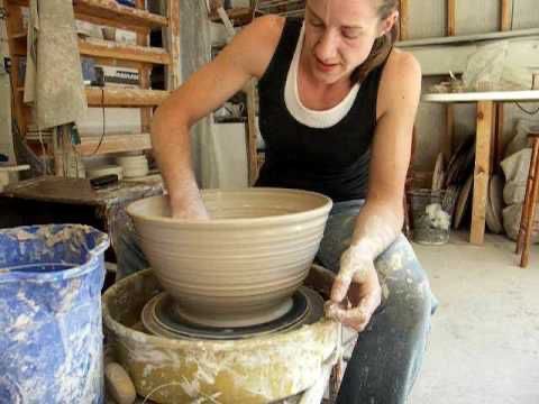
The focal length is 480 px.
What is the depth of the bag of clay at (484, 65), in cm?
304.5
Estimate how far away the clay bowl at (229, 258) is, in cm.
72.9
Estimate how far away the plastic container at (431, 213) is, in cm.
307.4
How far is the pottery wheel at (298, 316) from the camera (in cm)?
80.7
